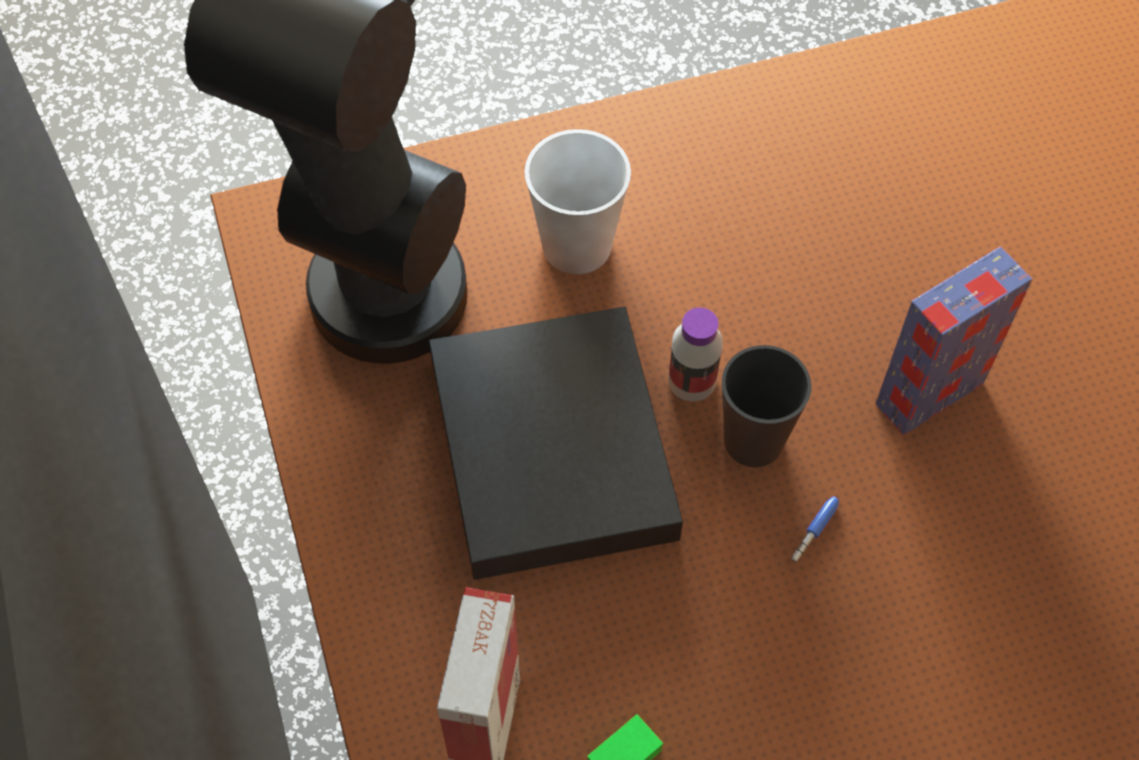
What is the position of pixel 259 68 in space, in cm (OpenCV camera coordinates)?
(-20.4, -20.5, 104.4)

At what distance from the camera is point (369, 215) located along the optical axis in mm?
1243

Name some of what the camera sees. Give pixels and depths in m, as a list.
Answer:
- bottle [695,355]: 1.326 m

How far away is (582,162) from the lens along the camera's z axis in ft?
4.667

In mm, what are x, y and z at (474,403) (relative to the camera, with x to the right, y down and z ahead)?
(-80, 20, 1343)

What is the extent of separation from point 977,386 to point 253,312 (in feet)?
2.131

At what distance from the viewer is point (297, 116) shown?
3.463 feet

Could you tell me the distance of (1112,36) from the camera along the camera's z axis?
5.244ft

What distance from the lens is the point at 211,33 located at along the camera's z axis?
1048mm

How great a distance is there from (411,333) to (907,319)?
424mm

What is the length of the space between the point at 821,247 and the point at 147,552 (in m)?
0.660

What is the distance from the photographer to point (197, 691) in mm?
1373

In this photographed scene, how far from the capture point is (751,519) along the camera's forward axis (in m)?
1.333

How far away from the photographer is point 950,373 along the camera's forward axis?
131.5cm

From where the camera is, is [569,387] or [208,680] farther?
[208,680]

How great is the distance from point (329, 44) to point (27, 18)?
2.015m

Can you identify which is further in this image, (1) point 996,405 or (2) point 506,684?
(1) point 996,405

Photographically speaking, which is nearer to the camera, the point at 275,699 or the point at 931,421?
the point at 931,421
